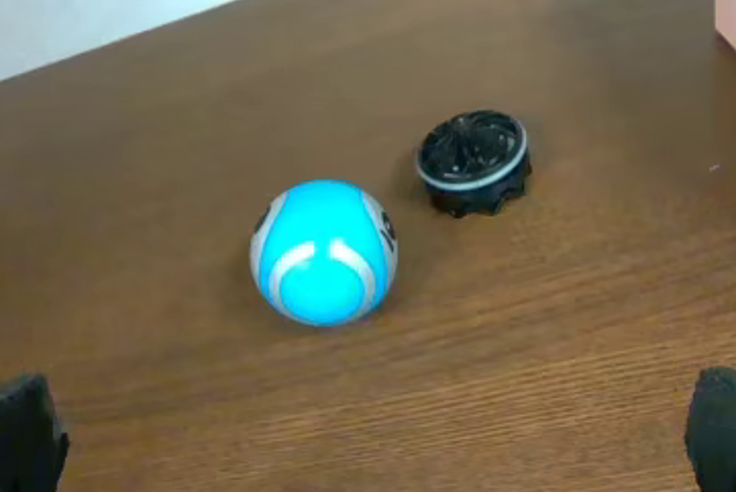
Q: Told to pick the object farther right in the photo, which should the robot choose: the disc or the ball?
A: the disc
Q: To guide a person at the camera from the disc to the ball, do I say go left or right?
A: left
